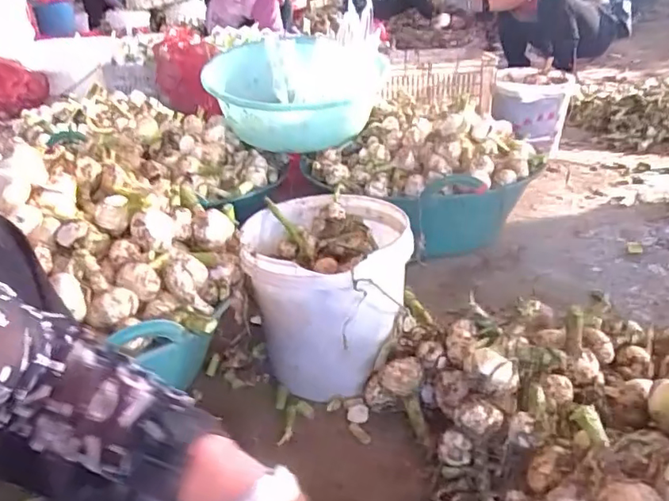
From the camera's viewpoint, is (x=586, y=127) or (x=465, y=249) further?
(x=586, y=127)

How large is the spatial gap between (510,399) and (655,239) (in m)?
0.756

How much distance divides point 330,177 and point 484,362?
0.607 meters

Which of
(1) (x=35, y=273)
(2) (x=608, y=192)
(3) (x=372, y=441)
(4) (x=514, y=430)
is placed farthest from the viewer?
(2) (x=608, y=192)

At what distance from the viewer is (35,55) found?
208.5cm

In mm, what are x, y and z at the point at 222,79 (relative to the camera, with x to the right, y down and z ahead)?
(-274, -417, 1371)

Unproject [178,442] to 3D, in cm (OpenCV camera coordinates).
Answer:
(-9.6, 11.8, 34.5)

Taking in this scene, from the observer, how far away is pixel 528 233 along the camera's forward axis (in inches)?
49.90

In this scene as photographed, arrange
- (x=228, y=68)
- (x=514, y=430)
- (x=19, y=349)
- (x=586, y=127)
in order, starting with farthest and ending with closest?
(x=586, y=127)
(x=228, y=68)
(x=514, y=430)
(x=19, y=349)

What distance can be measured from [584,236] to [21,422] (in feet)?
3.885

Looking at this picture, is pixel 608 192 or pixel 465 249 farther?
pixel 608 192

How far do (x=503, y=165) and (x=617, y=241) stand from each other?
12.30 inches

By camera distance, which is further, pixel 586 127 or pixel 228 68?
pixel 586 127

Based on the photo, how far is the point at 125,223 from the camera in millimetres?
765

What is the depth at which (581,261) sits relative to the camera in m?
1.163

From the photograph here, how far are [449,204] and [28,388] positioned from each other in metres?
0.887

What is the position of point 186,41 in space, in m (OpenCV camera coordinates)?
(-0.539, -0.761, 2.044)

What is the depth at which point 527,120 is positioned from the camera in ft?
5.386

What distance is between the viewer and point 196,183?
1.113m

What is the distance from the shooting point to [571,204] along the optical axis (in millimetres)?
1422

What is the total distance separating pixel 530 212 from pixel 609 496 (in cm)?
98.4

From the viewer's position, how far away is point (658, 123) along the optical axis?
6.030 ft

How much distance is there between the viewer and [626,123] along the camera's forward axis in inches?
73.90
